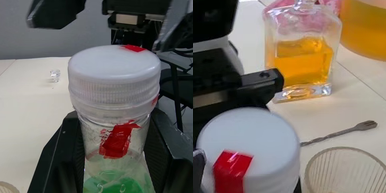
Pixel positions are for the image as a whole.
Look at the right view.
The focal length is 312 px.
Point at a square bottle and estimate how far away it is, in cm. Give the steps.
Location: (302, 53)
Edge pixels: (264, 47), (337, 47)
Apparent size = 337 − 264 = 73 px
Actual size ≈ 9.8 cm
Depth = focal length × actual size ÷ apparent size = 312 × 9.8 ÷ 73 = 41.9 cm
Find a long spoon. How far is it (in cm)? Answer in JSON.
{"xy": [340, 132], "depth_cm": 40.5}
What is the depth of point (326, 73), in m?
0.44
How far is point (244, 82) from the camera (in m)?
0.18
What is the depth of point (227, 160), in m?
0.11
